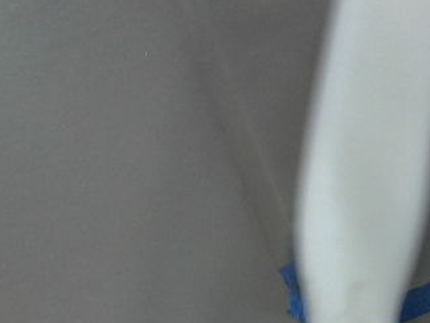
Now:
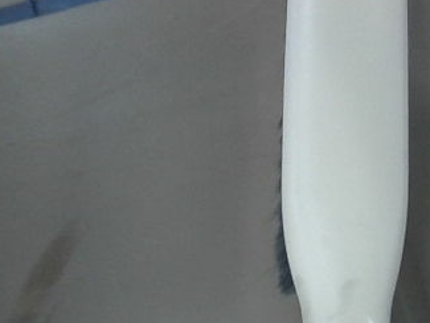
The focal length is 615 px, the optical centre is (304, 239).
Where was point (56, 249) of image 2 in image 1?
out of view
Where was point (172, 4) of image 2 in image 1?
out of view
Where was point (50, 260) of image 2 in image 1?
out of view
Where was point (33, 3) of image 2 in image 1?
out of view
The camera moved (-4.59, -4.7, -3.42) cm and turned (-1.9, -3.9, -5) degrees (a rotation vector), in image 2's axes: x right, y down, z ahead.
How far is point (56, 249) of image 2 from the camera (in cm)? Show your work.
Same point in image 1: out of view, so can't triangulate
Depth by eye ≈ 28.1 cm
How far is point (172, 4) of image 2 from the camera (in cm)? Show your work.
Same point in image 1: out of view, so can't triangulate
Depth by eye ≈ 31.3 cm
